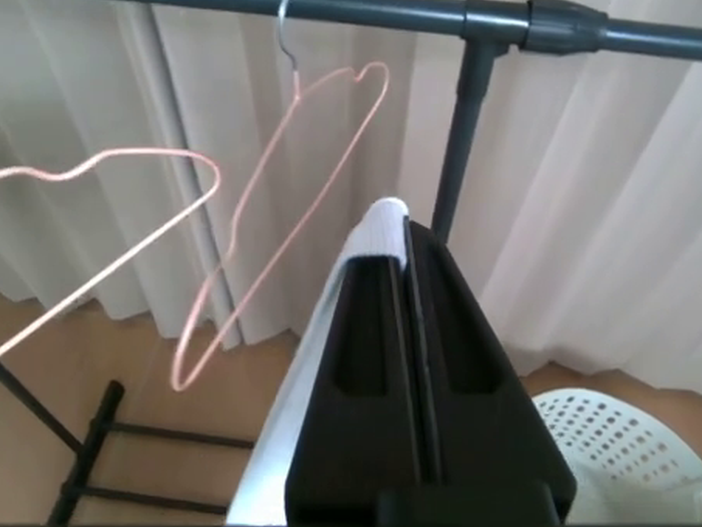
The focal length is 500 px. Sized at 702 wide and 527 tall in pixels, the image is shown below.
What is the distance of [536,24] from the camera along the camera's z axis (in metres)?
0.301

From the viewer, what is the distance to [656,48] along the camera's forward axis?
0.303 metres

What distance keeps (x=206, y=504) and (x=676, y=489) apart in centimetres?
106.3

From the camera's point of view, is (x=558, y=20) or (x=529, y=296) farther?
(x=529, y=296)

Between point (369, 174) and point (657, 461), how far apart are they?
919 mm

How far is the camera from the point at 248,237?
111.2 centimetres

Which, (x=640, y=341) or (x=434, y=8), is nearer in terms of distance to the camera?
(x=434, y=8)

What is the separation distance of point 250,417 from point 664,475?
99.4cm

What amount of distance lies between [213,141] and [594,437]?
1110 millimetres

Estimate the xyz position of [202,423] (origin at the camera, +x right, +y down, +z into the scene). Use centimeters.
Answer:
(-38.3, 41.3, 128.6)

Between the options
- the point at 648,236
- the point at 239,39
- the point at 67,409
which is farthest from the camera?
the point at 67,409

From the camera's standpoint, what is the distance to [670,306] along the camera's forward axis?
1.158 m

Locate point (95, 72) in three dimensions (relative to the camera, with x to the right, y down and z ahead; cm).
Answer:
(-42.1, -31.5, 81.4)

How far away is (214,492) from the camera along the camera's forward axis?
46.66 inches

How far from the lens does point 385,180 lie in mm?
952

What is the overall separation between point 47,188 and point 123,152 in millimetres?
271

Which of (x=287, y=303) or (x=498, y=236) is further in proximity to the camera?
(x=287, y=303)

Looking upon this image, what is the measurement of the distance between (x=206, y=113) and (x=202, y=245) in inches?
13.79

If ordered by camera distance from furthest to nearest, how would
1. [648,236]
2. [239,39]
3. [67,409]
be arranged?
[67,409] → [648,236] → [239,39]

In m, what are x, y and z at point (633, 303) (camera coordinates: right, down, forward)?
(0.675, 0.094, 1.173)

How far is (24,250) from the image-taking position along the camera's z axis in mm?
1214

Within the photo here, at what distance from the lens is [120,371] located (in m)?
1.362

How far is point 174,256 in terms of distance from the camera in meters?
1.161
